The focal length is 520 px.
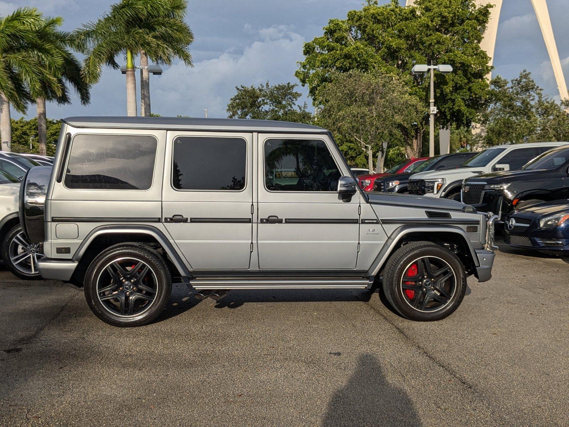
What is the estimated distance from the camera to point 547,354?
443cm

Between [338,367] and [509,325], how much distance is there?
7.07 feet

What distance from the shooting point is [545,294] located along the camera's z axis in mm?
6621

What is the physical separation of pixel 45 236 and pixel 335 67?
33410 millimetres

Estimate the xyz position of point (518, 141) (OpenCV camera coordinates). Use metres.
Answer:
(15.01, -4.64, 33.47)

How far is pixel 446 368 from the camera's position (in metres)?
4.12

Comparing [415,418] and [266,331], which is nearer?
[415,418]

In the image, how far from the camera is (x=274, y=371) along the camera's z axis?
4.05 m

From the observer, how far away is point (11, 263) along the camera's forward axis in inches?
284

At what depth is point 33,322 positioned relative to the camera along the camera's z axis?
534cm

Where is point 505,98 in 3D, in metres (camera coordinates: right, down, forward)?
(15.43, -8.01, 36.47)

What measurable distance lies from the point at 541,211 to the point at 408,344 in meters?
5.50

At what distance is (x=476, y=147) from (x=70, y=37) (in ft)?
120

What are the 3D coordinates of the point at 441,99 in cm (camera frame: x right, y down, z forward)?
(1123, -811, 3728)

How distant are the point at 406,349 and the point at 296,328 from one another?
1.13m

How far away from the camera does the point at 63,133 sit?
495 cm

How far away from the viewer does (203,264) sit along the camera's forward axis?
17.0ft

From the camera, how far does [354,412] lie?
3.38 meters

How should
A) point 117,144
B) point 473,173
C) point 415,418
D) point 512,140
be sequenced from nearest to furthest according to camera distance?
point 415,418 < point 117,144 < point 473,173 < point 512,140

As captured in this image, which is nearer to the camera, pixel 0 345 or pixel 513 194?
pixel 0 345

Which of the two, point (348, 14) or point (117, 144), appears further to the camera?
point (348, 14)

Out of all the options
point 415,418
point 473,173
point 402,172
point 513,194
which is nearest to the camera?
point 415,418

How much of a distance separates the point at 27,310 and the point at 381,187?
42.3 ft
